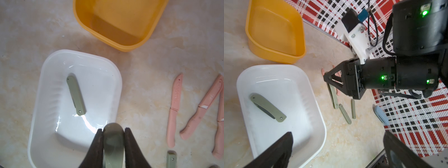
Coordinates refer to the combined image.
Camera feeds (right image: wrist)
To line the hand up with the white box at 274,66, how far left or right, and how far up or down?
Left by 170 mm, then up by 10 mm.
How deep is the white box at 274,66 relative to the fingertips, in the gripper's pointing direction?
186 mm.
